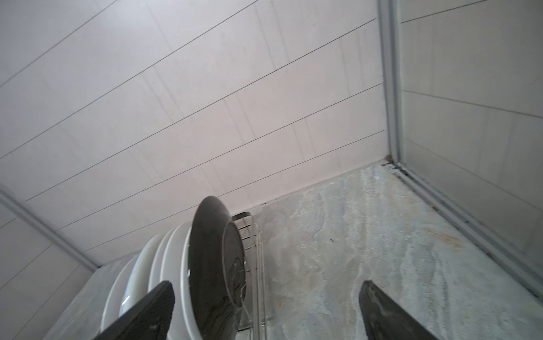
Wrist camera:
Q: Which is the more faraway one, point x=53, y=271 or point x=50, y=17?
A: My answer is point x=53, y=271.
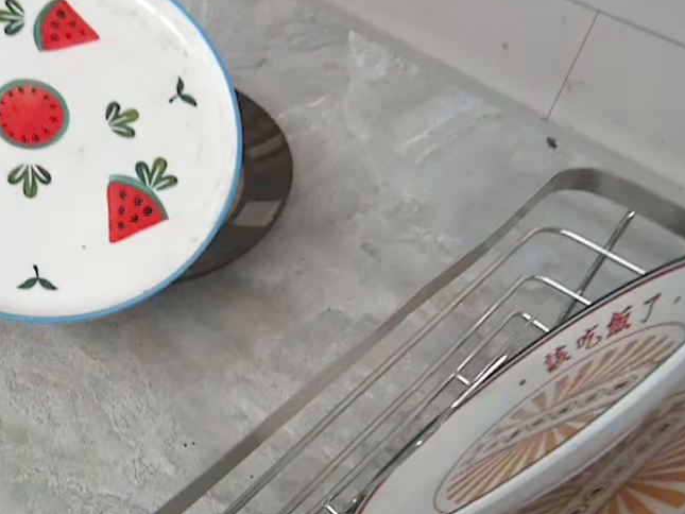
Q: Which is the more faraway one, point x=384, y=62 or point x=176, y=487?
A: My answer is point x=384, y=62.
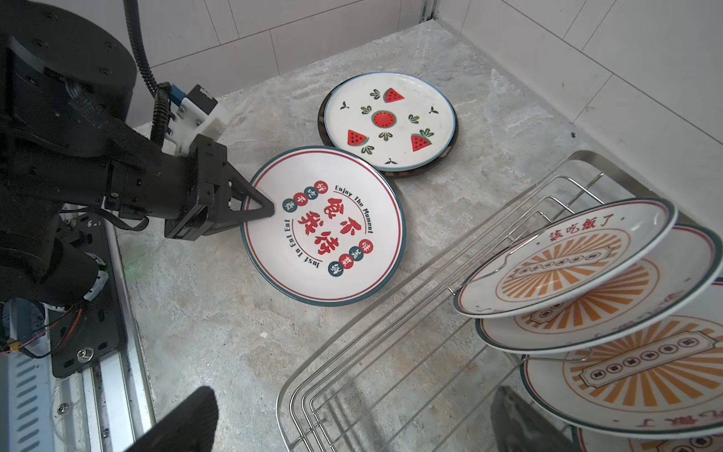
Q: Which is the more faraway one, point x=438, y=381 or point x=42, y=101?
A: My answer is point x=438, y=381.
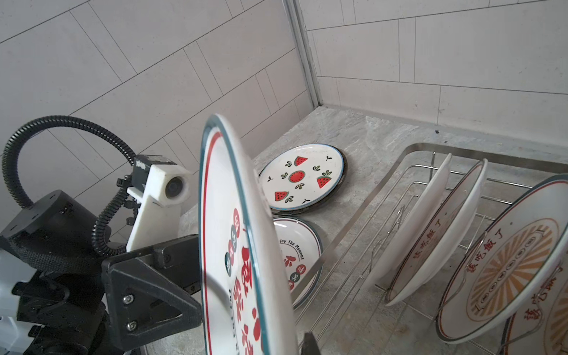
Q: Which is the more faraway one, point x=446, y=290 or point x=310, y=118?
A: My answer is point x=310, y=118.
